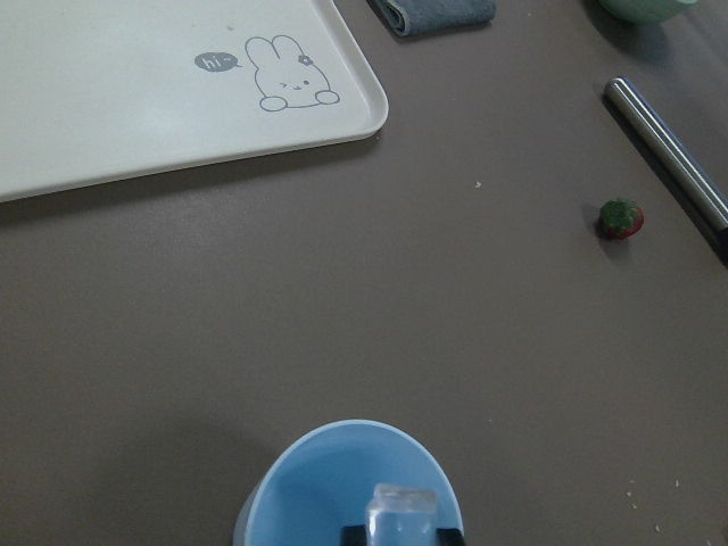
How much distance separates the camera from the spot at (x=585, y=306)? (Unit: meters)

Estimated at 0.377 meters.

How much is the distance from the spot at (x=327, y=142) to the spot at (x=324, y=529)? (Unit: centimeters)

Estimated: 22.7 centimeters.

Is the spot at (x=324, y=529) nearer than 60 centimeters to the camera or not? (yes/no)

yes

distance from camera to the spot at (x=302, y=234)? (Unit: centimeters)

Around 31.1 centimeters.

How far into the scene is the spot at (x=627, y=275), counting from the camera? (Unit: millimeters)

Depth: 410 millimeters.

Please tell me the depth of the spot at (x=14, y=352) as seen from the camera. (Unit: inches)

9.0 inches from the camera.

